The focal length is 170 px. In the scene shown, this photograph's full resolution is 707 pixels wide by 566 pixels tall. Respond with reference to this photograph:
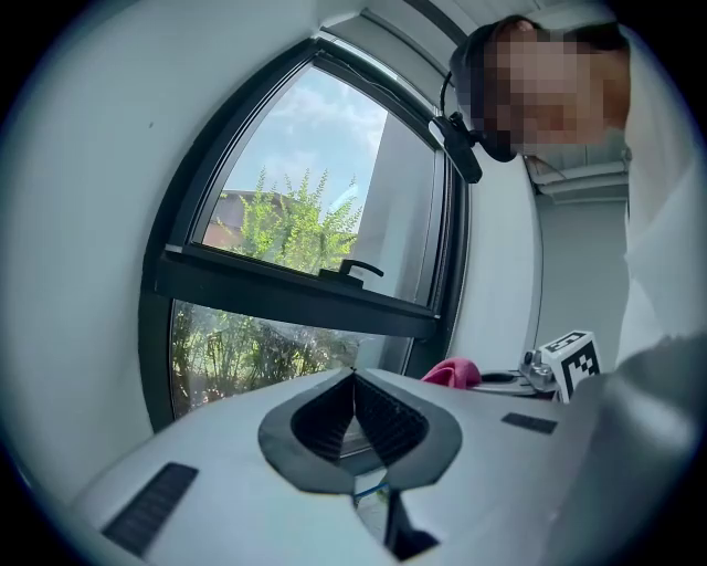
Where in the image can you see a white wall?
[78,221]

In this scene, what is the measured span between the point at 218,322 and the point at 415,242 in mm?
764

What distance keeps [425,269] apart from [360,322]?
0.341 m

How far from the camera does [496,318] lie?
1.274ft

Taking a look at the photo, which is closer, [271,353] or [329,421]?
[329,421]

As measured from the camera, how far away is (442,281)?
20.32 inches

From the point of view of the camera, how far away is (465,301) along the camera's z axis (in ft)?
1.600

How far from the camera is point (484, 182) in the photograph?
472 mm

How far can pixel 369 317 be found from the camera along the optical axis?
397 mm

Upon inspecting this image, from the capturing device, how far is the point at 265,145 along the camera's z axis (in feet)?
1.065

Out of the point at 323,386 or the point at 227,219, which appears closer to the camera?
the point at 323,386

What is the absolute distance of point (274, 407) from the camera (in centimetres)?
6.1

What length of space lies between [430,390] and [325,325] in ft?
0.944

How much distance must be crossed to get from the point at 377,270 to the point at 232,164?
17.00 inches

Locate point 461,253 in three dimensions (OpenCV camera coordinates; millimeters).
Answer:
(379, -113, 508)

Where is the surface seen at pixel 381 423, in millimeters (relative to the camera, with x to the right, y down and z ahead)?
(17, 77, 76)

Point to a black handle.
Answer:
[348, 263]

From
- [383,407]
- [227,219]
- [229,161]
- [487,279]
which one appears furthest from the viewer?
[487,279]

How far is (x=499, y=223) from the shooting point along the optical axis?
418mm
